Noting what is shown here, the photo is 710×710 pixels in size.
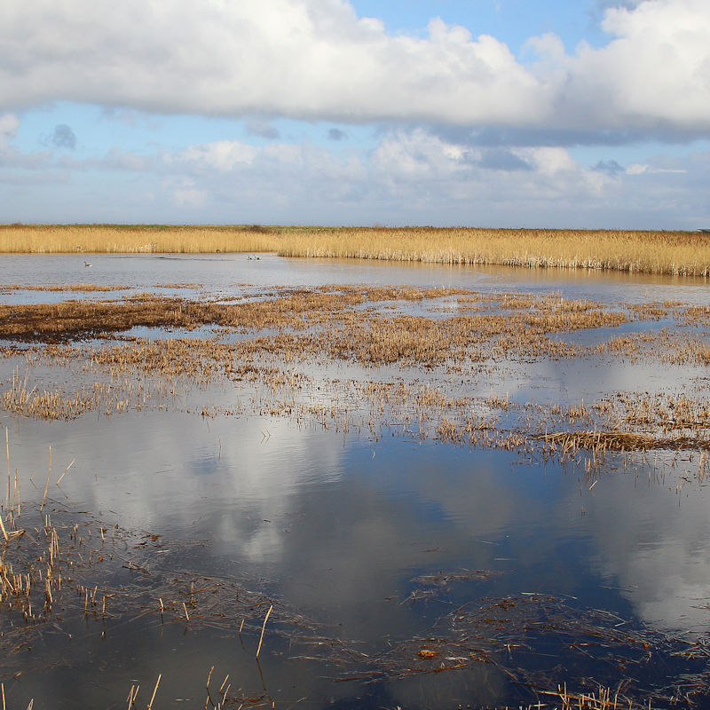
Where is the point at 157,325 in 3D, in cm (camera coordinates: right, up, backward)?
(-501, 75, -1773)

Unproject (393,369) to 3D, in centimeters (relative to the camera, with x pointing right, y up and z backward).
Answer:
(69, -26, -1242)

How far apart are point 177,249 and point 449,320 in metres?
38.6

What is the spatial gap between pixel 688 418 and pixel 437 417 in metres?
3.29

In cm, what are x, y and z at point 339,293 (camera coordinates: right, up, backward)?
(-58, 230, -2608)

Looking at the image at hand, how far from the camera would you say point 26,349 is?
14.1 meters

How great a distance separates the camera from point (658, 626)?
15.0 feet

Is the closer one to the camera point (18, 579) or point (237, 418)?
point (18, 579)

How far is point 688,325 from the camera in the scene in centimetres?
1814

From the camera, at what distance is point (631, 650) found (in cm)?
430

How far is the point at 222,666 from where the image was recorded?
4152mm

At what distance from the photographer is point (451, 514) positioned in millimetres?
6336

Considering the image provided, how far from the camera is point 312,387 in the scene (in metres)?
11.0

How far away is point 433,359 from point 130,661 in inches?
385

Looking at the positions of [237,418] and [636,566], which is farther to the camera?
[237,418]

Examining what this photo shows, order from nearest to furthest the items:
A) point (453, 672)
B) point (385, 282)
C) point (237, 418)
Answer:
1. point (453, 672)
2. point (237, 418)
3. point (385, 282)

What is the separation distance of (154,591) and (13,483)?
2802 mm

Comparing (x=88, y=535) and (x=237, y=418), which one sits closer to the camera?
(x=88, y=535)

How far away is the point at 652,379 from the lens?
1173cm

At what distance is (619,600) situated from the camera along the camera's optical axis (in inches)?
192

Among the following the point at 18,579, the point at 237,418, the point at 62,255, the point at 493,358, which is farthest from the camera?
the point at 62,255

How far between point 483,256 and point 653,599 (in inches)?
1565

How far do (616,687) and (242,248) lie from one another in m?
54.2
